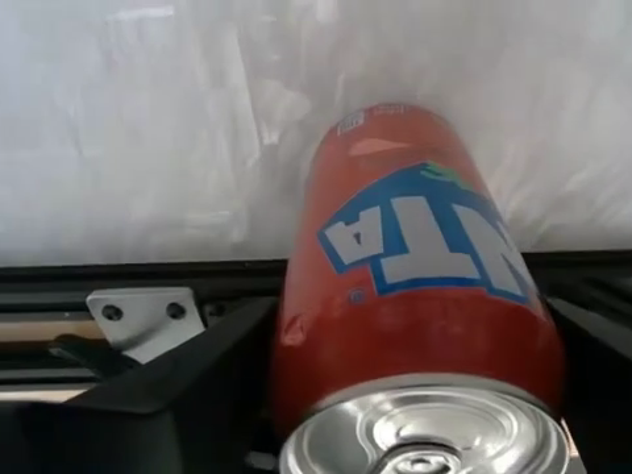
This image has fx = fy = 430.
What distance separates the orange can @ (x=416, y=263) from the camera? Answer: 0.078 m
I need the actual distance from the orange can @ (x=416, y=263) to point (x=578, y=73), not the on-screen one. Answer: 0.128 m
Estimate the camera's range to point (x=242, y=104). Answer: 0.171 m
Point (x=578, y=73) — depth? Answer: 0.152 m
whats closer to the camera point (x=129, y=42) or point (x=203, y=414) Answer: point (x=203, y=414)
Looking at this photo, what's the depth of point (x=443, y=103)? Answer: 0.162 m
